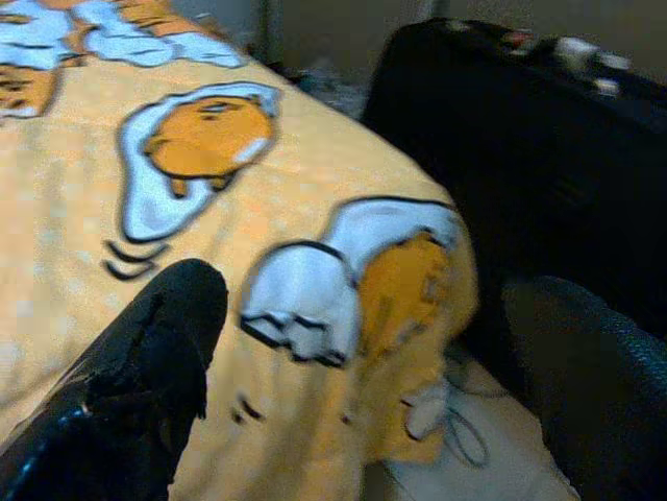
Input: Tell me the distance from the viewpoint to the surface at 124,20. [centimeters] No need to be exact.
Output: 59 cm
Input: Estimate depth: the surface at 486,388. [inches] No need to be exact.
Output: 36 in
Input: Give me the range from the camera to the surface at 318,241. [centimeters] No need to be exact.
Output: 34 cm
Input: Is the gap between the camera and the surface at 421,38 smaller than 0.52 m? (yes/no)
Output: no
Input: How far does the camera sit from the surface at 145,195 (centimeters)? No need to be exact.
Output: 33 cm
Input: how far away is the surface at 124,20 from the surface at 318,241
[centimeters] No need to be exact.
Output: 48 cm
